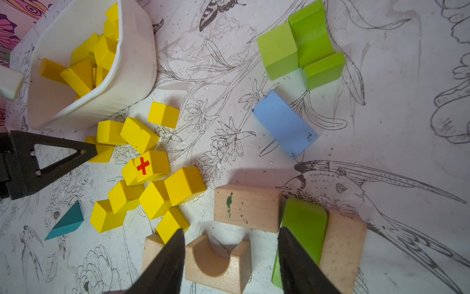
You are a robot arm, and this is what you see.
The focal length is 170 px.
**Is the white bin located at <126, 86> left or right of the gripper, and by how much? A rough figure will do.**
left: 136 millimetres

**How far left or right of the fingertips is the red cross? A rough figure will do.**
left: 107 millimetres

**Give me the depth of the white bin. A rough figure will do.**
roughly 213 millimetres

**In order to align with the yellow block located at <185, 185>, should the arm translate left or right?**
left

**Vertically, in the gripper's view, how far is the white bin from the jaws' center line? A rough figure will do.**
up: 55 millimetres

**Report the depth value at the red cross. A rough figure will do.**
roughly 202 millimetres

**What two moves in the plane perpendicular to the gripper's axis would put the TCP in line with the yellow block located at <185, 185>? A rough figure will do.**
left: 49 millimetres; down: 26 millimetres

